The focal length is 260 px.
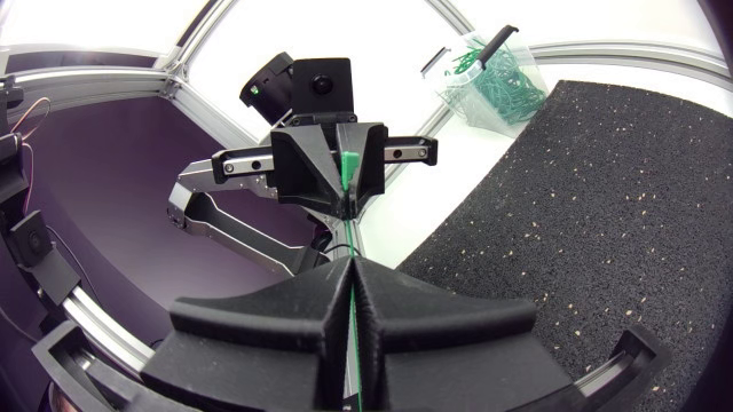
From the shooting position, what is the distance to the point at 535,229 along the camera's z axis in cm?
27.9

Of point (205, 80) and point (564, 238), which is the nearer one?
point (564, 238)

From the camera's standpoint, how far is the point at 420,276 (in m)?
0.410

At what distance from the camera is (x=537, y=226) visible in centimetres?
27.8

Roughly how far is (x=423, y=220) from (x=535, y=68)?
0.393 m

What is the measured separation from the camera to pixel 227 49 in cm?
63.7

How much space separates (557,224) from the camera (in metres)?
0.252

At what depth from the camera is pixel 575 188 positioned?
0.251m

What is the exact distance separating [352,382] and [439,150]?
58.1cm

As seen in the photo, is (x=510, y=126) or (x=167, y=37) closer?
(x=510, y=126)

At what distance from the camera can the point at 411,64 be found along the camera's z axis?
0.711m

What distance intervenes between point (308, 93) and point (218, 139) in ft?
2.130

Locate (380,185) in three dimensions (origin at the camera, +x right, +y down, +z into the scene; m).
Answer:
(0.017, -0.005, 0.178)

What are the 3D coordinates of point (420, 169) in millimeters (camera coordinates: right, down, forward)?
(176, -63, 689)

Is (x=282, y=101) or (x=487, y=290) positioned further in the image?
(x=487, y=290)

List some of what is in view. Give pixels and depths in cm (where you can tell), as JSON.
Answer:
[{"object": "green strip", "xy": [348, 167], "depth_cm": 10.0}, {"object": "transparent bin", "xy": [493, 80]}]

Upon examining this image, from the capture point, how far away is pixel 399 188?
72.4 centimetres

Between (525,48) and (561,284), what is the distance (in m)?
0.401
